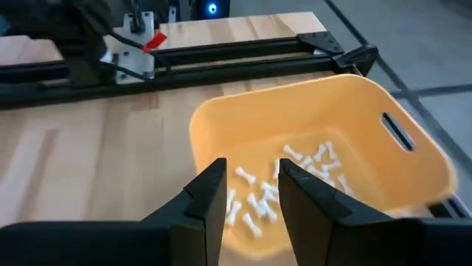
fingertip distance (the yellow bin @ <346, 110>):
22 cm
